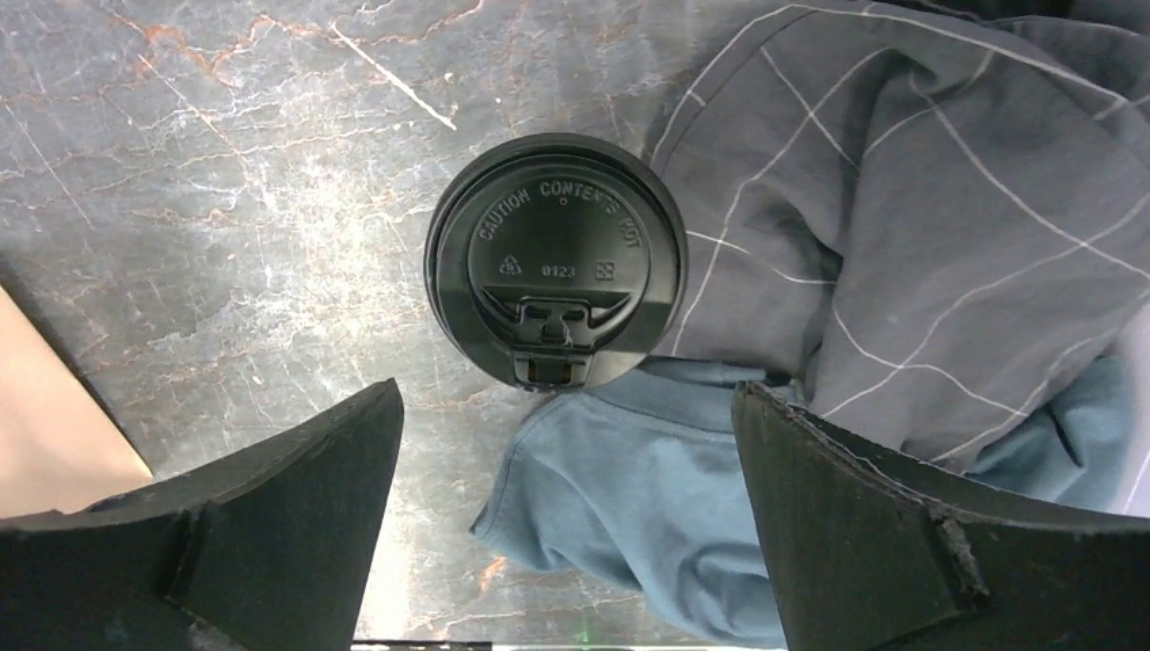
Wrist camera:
* **the black lid real width:** 0.085 m.
